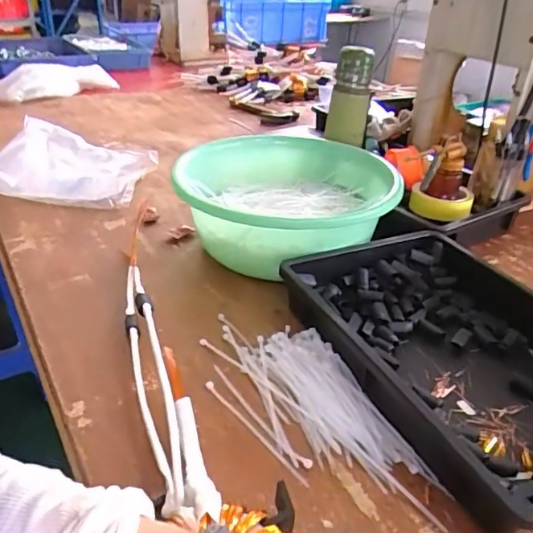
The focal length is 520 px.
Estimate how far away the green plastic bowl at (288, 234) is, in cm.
74.9
